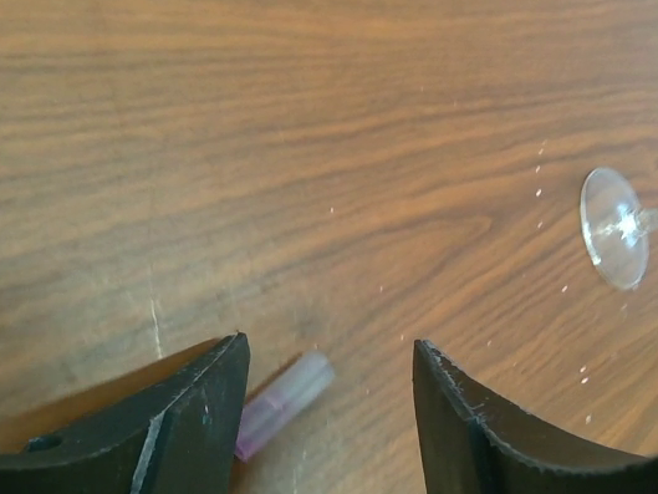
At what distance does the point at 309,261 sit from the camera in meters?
0.171

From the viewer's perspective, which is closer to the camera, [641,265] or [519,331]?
[519,331]

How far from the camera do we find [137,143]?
0.147m

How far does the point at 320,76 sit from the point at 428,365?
0.408 ft

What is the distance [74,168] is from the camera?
0.137 metres

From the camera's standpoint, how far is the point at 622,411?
10.44 inches

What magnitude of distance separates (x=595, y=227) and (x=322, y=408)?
21.4cm

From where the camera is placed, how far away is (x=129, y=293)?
0.451 ft

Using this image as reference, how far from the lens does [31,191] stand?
130mm

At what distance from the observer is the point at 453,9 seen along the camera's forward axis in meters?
0.248

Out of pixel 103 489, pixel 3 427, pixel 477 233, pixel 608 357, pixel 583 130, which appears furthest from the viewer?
pixel 583 130

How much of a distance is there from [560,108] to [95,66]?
25.6 centimetres

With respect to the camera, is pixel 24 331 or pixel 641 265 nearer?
pixel 24 331

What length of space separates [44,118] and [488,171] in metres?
0.187

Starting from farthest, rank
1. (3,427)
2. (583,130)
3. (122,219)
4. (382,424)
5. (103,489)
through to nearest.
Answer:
1. (583,130)
2. (382,424)
3. (122,219)
4. (3,427)
5. (103,489)

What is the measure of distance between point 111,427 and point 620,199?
1.067ft

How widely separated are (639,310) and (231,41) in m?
0.288

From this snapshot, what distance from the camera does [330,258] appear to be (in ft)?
0.579

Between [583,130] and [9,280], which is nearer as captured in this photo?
[9,280]

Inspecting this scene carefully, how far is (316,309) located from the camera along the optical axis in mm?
169

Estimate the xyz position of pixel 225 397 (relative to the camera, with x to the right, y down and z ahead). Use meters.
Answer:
(-0.026, 0.038, 0.121)

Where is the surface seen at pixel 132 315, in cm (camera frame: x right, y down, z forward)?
(-5.5, 1.9, 13.7)

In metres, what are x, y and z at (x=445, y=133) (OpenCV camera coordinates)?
(0.055, -0.053, 0.226)
